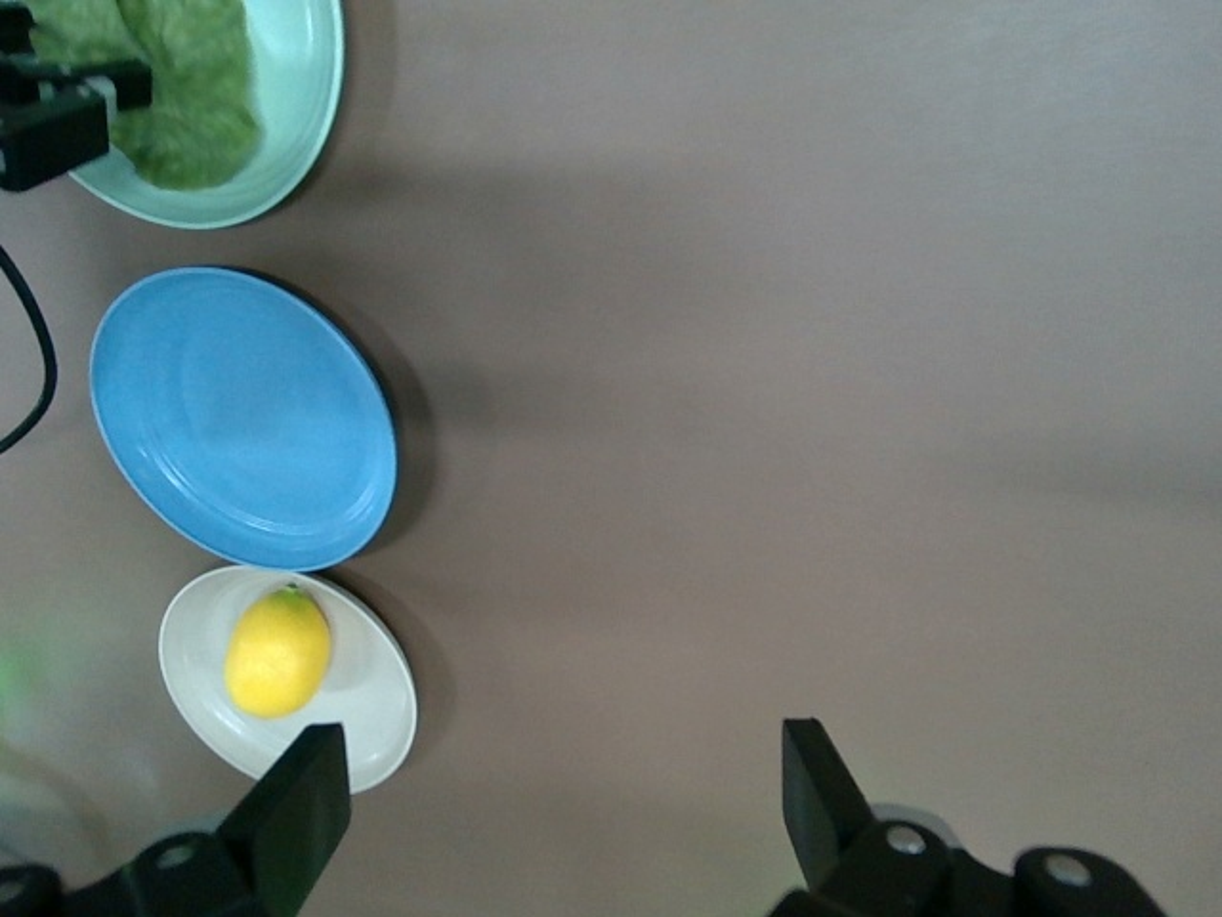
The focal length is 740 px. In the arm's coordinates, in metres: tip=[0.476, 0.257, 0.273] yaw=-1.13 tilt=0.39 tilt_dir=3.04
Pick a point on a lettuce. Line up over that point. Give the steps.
Lettuce: at (182, 86)
Where the gripper would land: (691, 364)
Error right in the picture ≈ -0.263 m
Error up in the picture ≈ 0.138 m
Picture right, in the arm's axes = (cos(yaw), sin(yaw)) = (cos(-1.13), sin(-1.13)) = (0.427, -0.904)
Picture up, in the arm's axes = (-sin(yaw), cos(yaw)) = (0.904, 0.427)
Move = error right × picture right + error up × picture up = -0.263 × (0.427, -0.904) + 0.138 × (0.904, 0.427) = (0.012, 0.297) m
Goal = tip + move = (0.476, 0.257) + (0.012, 0.297) = (0.488, 0.554) m
Distance to move = √(0.012² + 0.297²) = 0.297 m
Lined up before the move (within 0.02 m)? 0.297 ≥ 0.02, so no
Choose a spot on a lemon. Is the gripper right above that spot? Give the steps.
Lemon: at (281, 654)
Where the gripper would land: (691, 364)
Error right in the picture ≈ -0.256 m
Error up in the picture ≈ -0.196 m
Picture right, in the arm's axes = (cos(yaw), sin(yaw)) = (cos(-1.13), sin(-1.13)) = (0.427, -0.904)
Picture up, in the arm's axes = (-sin(yaw), cos(yaw)) = (0.904, 0.427)
Move = error right × picture right + error up × picture up = -0.256 × (0.427, -0.904) + (-0.196) × (0.904, 0.427) = (-0.286, 0.148) m
Goal = tip + move = (0.476, 0.257) + (-0.286, 0.148) = (0.190, 0.405) m
Distance to move = √((-0.286)² + 0.148²) = 0.322 m
Lined up (within 0.02 m)? 0.322 ≥ 0.02, so no
